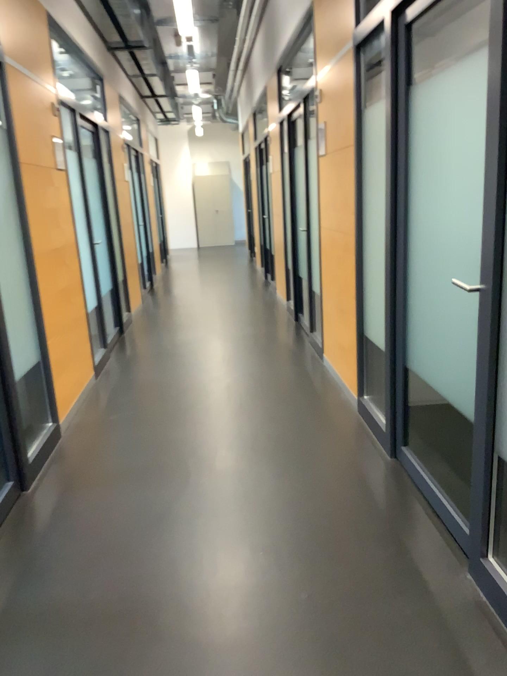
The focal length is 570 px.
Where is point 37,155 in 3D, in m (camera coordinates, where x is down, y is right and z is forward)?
(-1.10, -1.33, 3.47)

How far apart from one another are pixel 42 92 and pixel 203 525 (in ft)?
9.27

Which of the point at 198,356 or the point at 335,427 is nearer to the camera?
the point at 335,427

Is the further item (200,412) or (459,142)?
(200,412)

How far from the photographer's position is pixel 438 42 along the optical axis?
3273 millimetres

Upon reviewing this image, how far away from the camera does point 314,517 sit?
2.40m

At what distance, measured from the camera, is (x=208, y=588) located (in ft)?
6.59

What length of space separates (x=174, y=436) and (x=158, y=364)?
1.50 meters

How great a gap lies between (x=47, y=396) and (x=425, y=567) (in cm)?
212

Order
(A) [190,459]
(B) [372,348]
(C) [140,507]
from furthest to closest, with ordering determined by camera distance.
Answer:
(B) [372,348]
(A) [190,459]
(C) [140,507]

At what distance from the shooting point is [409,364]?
268 centimetres

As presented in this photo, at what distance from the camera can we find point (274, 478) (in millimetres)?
2756

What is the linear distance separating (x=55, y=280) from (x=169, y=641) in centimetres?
239

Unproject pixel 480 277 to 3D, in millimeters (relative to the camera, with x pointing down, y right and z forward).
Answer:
(-174, 672, 1688)

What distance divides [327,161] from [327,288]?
2.71ft

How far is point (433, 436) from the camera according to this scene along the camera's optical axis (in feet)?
10.1

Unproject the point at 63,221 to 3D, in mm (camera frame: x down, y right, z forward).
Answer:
(-759, -1272, 3779)

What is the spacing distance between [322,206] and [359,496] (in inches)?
78.7

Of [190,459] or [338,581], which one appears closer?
[338,581]

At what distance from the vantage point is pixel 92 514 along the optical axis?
2.51 metres

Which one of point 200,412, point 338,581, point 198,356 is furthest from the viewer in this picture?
point 198,356

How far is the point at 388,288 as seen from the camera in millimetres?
2781

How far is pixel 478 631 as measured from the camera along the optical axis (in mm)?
1760
